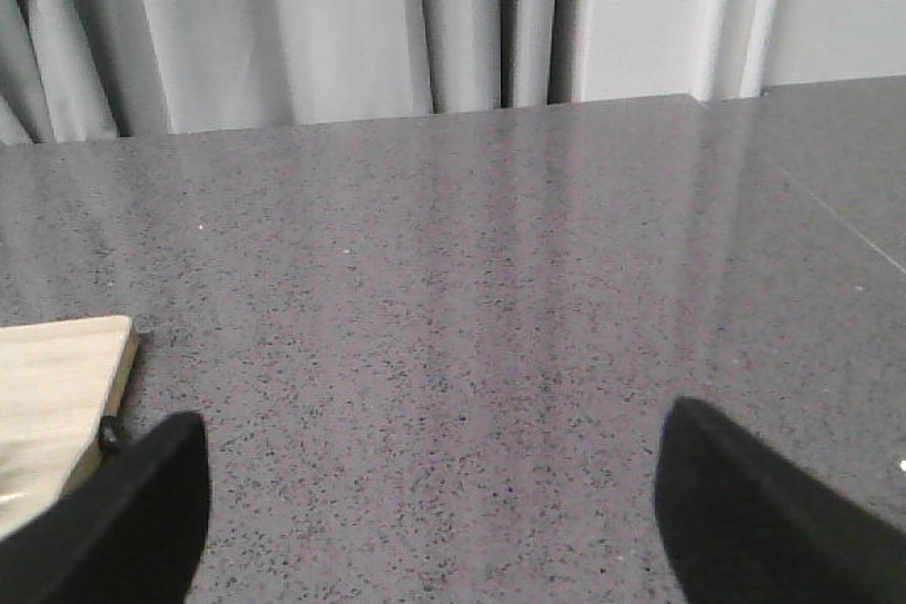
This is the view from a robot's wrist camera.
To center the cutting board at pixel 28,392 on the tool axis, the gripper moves 203 millimeters left and 128 millimeters down.
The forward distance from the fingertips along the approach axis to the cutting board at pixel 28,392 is 236 millimeters.
